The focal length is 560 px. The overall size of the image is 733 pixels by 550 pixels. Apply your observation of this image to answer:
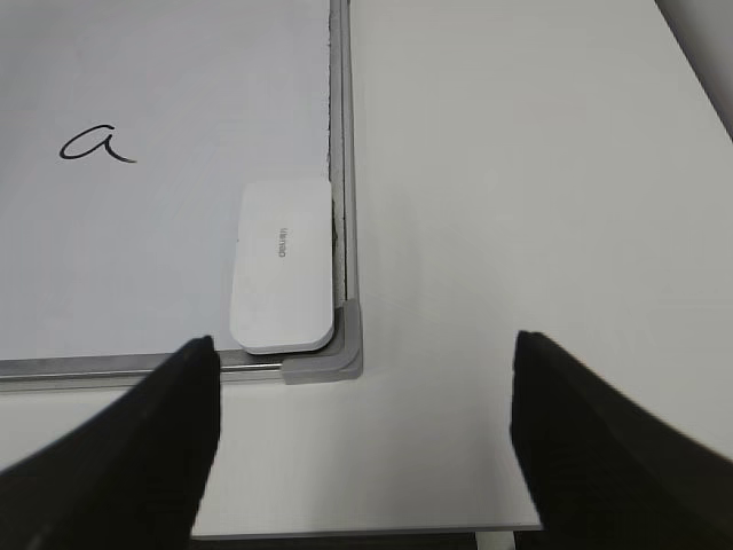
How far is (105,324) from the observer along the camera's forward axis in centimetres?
36.4

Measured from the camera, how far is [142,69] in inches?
20.29

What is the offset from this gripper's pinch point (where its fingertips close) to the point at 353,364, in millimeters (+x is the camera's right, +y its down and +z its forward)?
(-8, 40, 212)

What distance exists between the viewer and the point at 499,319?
0.358 metres

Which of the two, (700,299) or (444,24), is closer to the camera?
(700,299)

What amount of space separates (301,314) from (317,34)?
0.315m

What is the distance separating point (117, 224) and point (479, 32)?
14.17 inches

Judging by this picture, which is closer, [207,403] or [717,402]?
[207,403]

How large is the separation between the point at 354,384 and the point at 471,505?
9.2 cm

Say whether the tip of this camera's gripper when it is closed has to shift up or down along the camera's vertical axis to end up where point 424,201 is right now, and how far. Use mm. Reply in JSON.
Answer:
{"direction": "up", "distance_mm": 65}

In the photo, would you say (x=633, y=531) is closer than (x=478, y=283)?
Yes

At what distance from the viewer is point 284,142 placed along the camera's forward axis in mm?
452

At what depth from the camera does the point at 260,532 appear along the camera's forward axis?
29.6 centimetres

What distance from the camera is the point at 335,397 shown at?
0.335 metres

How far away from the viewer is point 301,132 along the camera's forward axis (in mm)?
458

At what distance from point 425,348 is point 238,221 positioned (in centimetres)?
14.9

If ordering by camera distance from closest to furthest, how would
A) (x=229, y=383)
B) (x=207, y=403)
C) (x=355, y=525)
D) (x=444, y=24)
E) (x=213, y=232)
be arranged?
(x=207, y=403), (x=355, y=525), (x=229, y=383), (x=213, y=232), (x=444, y=24)

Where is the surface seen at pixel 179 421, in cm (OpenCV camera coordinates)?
(-3.2, 2.8, 9.5)

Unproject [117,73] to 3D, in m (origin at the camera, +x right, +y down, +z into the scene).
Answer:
(-0.228, -0.164, 0.514)

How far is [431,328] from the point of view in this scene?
357 mm

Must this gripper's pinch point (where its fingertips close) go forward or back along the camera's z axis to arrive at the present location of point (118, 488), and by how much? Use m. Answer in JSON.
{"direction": "back", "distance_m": 0.049}

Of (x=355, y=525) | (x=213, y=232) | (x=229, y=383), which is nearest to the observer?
(x=355, y=525)

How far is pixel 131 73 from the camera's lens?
51.3 cm

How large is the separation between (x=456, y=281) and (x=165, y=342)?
191 mm

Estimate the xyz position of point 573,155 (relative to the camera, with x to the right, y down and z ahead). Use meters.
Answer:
(0.157, -0.076, 0.435)

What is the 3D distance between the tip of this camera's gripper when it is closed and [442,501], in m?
0.211

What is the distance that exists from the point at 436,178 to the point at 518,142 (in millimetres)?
75
